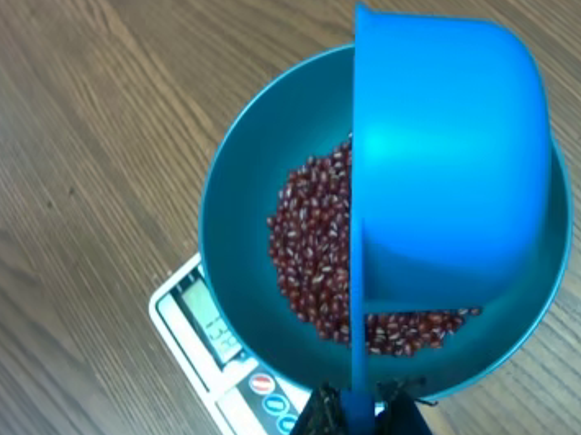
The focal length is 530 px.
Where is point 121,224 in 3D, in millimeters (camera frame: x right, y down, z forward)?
(-114, 5, 394)

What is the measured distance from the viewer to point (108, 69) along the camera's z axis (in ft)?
1.417

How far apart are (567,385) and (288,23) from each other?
1.008ft

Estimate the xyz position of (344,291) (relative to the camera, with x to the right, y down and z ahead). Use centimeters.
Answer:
(2.9, 3.8, 27.3)

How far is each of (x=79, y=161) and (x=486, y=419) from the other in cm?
33.4

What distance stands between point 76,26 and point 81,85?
0.177 feet

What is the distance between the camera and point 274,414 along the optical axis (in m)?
0.309

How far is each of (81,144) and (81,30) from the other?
99mm

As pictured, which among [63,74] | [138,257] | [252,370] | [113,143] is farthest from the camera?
[63,74]

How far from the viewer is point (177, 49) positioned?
1.371ft

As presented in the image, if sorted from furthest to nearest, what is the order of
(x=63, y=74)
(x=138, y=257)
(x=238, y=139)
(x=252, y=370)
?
(x=63, y=74)
(x=138, y=257)
(x=252, y=370)
(x=238, y=139)

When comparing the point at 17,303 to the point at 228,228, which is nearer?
the point at 228,228

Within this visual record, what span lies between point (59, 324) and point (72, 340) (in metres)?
0.016

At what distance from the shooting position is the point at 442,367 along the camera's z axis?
24.4 centimetres

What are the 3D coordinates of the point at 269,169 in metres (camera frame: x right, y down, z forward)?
(-0.010, -0.026, 0.294)

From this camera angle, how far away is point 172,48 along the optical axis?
1.376ft

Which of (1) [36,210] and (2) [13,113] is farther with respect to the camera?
(2) [13,113]

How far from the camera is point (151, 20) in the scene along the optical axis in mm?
432

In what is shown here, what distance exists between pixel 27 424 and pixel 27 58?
27.7 centimetres

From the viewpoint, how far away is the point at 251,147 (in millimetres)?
279

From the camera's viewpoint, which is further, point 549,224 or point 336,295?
point 336,295

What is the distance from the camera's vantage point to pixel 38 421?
37.5cm

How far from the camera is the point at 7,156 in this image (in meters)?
0.439
